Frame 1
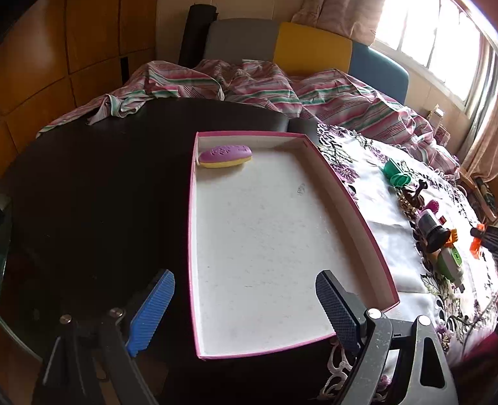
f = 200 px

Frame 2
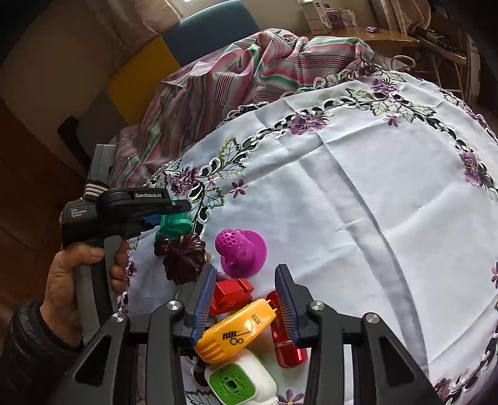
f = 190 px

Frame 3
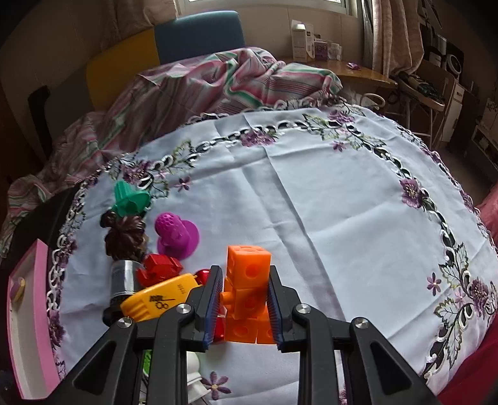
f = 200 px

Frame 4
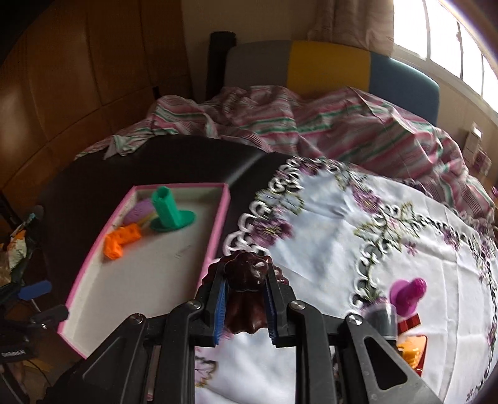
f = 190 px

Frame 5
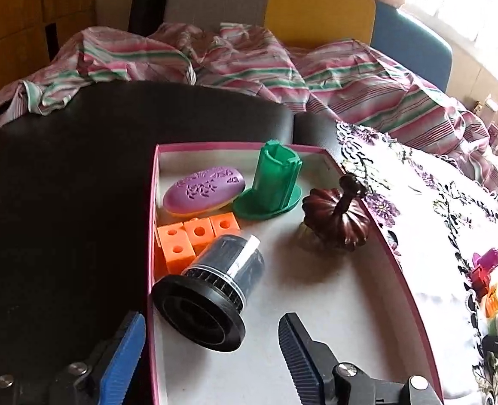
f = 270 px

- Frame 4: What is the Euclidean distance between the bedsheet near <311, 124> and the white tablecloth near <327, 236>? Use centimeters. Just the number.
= 45.4
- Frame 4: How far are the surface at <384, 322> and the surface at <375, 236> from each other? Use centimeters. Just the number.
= 15.5
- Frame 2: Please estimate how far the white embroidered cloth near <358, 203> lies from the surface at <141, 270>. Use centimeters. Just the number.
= 32.3
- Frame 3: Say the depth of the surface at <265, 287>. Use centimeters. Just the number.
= 10.4
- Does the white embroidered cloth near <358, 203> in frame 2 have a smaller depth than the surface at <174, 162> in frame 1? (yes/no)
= Yes
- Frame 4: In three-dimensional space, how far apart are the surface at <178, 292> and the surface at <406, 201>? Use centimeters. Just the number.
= 44.1
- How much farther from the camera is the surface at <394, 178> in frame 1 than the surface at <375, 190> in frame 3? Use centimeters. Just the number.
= 9.0
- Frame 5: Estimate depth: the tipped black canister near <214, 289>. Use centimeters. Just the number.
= 12.3
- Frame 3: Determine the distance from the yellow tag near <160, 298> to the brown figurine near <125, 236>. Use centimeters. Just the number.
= 10.5
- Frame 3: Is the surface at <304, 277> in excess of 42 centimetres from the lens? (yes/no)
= No
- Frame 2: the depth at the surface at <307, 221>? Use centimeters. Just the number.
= 19.8
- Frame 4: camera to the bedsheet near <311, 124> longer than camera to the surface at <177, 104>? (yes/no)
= No
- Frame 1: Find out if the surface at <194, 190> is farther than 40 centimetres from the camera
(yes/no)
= No
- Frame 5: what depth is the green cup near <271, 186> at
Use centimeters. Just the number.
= 22.5
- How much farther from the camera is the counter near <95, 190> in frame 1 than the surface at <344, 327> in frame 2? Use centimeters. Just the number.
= 16.8
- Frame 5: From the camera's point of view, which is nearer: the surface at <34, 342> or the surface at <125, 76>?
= surface at <34, 342>
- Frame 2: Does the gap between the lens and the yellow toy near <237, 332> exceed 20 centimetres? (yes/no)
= No
